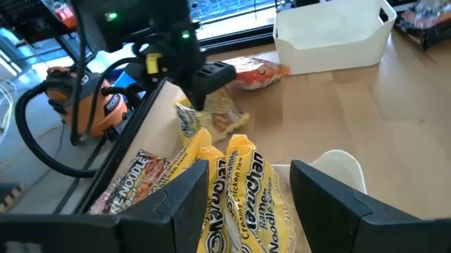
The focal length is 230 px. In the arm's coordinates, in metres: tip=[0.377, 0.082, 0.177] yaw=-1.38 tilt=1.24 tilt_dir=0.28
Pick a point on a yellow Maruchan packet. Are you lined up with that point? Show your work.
Yellow Maruchan packet: pixel (258, 221)
Going straight down, the gripper lands at: (274, 247)
Gap right in the image: about -0.008 m
Gap up in the image: about 0.019 m
Image right, in the arm's axes = (cos(yaw), sin(yaw)) = (cos(-1.38), sin(-1.38)) = (0.190, -0.982)
Image up, in the arm's axes = (-sin(yaw), cos(yaw)) = (0.982, 0.190)
Move = gap right * image right + gap up * image up = -0.008 * (0.190, -0.982) + 0.019 * (0.982, 0.190) = (0.017, 0.011) m
New position = tip + move = (0.377, 0.082) + (0.017, 0.011) = (0.394, 0.093) m
Distance to move = sqrt(0.017^2 + 0.011^2) = 0.02025 m
Lined up (within 0.02 m)? 0.02025 >= 0.02, so no
